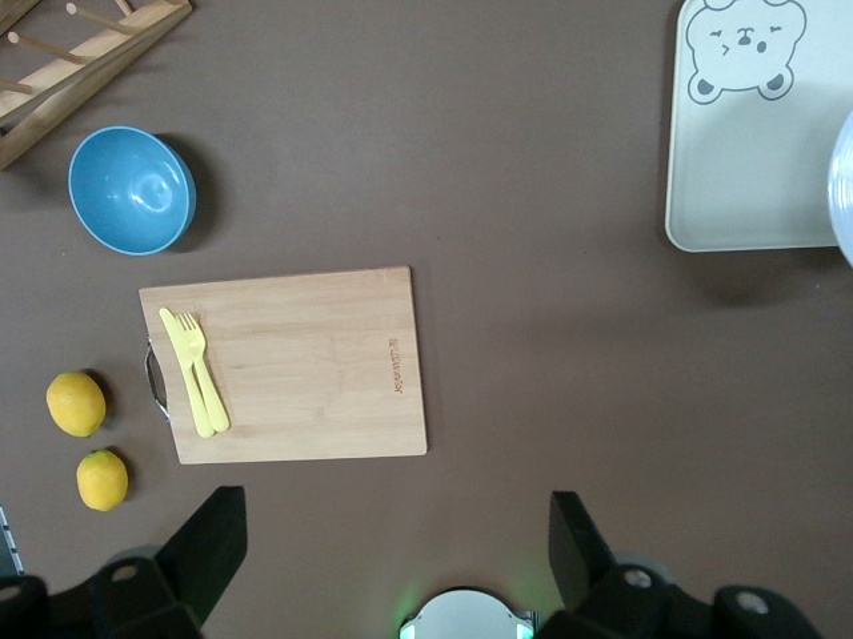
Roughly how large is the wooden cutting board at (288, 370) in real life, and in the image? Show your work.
Physical span ≈ 32.5 cm
Edge pixels: (164, 380), (418, 360)
Apparent span = sqrt((418 - 164)^2 + (380 - 360)^2) = 255 px
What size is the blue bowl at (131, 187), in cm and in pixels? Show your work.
Physical span ≈ 12.7 cm
Edge pixels: (88, 230), (169, 150)
Apparent span = sqrt((169 - 88)^2 + (230 - 150)^2) = 114 px
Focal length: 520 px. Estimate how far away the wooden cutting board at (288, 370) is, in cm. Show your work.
Distance from the camera = focal length * physical span / apparent span = 520 * 32.5 / 255 = 66.3 cm
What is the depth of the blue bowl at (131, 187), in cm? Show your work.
Distance from the camera = focal length * physical span / apparent span = 520 * 12.7 / 114 = 57.9 cm
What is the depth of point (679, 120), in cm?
54.4
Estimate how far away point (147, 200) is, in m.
0.594
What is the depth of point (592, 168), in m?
0.565
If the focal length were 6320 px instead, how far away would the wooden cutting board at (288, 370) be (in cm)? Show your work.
Distance from the camera = focal length * physical span / apparent span = 6320 * 32.5 / 255 = 805.5 cm
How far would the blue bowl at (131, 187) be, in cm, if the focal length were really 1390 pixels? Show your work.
Distance from the camera = focal length * physical span / apparent span = 1390 * 12.7 / 114 = 154.9 cm
